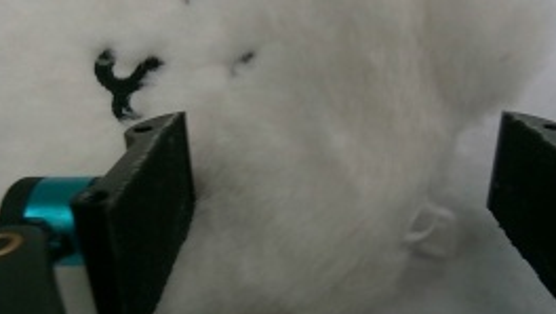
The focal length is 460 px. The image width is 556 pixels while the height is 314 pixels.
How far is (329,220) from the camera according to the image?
0.327ft

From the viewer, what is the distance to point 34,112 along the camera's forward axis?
0.137 metres

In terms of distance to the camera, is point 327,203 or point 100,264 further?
point 327,203

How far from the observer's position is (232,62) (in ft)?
0.404

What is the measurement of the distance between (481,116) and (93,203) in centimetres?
8.3

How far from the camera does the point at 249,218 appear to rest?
101 mm

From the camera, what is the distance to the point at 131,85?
134 millimetres

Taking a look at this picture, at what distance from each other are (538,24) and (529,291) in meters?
0.071

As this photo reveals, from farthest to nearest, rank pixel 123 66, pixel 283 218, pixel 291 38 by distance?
pixel 123 66, pixel 291 38, pixel 283 218

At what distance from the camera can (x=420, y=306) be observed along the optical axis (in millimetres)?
97

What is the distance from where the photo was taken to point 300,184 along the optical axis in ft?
0.329

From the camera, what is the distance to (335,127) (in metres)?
0.104

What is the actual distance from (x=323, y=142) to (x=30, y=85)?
0.095 meters

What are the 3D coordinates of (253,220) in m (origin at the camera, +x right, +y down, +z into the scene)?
(-0.005, 0.014, 0.100)

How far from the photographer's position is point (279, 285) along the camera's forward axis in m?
0.101

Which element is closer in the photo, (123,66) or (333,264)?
(333,264)

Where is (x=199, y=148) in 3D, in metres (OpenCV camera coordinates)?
(-0.019, -0.002, 0.112)

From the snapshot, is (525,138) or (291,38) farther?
(291,38)

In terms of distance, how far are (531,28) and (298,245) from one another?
85mm

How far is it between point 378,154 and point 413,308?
0.112 feet

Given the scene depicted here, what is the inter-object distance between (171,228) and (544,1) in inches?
4.48

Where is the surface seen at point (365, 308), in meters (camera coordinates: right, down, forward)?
(0.019, 0.033, 0.099)

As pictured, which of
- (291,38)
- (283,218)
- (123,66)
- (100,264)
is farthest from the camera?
(123,66)
